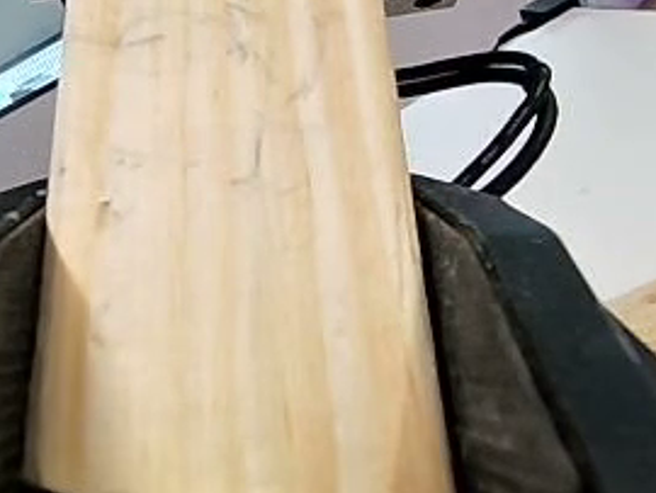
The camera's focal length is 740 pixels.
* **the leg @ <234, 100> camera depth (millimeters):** 86
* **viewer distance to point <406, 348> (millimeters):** 75
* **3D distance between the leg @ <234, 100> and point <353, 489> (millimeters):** 44
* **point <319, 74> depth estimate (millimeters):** 87
